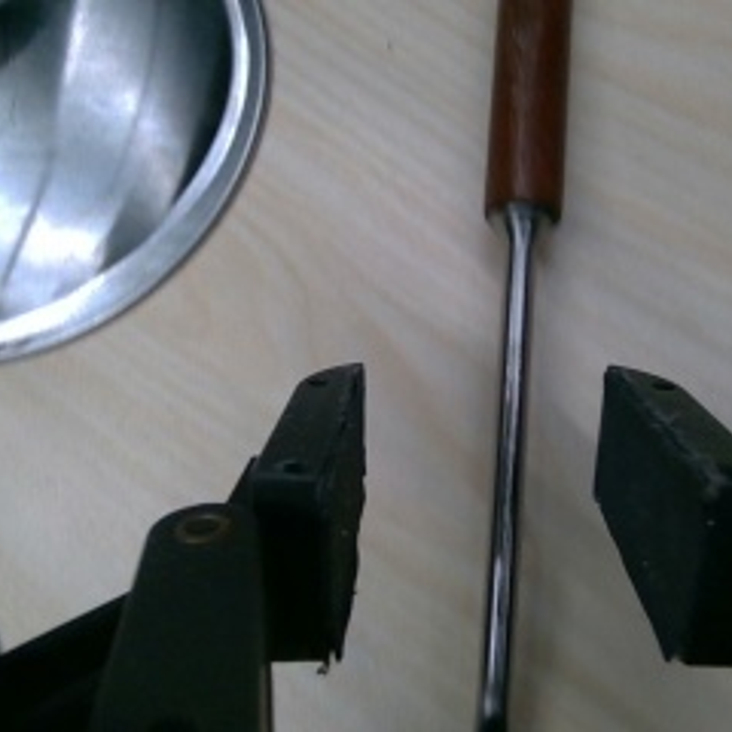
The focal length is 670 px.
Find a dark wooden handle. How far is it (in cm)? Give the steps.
Location: (532, 44)
Edge pixels: (493, 106), (566, 110)
Size in pixels = √((566 − 493)² + (110 − 106)²) = 73 px
True size ≈ 1.7 cm
Distance = focal length × true size ÷ size in pixels = 670 × 1.7 ÷ 73 = 15.6 cm
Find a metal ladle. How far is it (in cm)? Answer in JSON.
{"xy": [16, 135], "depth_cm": 17.1}
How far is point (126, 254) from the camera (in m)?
0.167
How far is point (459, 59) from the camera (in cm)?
17.3
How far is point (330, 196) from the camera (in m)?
0.168
